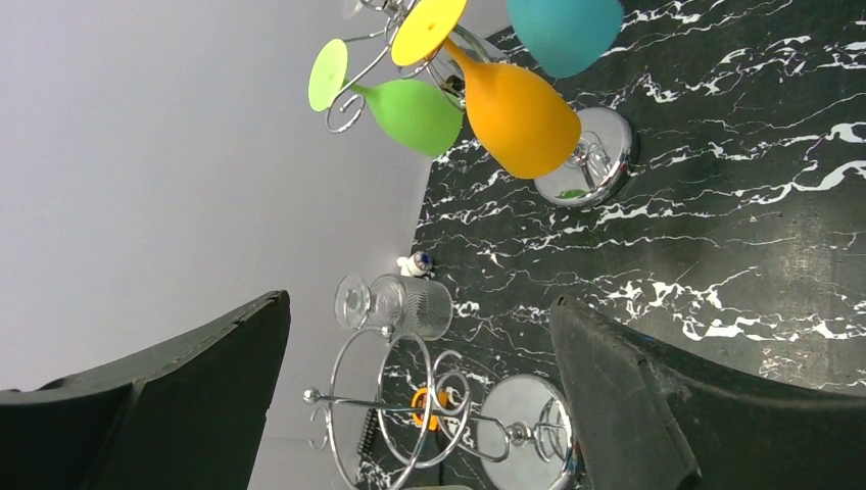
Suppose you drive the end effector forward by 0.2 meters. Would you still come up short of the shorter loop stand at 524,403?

No

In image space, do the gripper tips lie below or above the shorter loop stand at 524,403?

Above

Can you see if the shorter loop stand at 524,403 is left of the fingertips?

No

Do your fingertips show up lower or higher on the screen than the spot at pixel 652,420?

Higher

